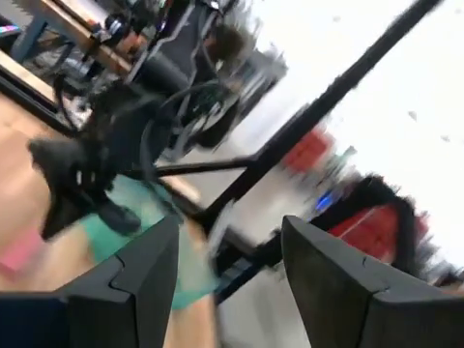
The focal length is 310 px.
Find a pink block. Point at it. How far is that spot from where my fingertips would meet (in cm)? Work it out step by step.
Where the fingertips would meet: at (234, 231), depth ≈ 11.0 cm
Pink block: at (19, 254), depth ≈ 40.4 cm
Forward = object depth - fingertip depth = 40.4 - 11.0 = 29.4 cm
Right of the fingertips ≈ -25.1 cm
Down from the fingertips ≈ 8.3 cm
Total distance = √(forward² + right² + down²) = √(29.4² + (-25.1)² + 8.3²) = 39.5 cm
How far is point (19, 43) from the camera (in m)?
1.53
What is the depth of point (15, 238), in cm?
41.9
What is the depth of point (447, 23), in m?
3.09
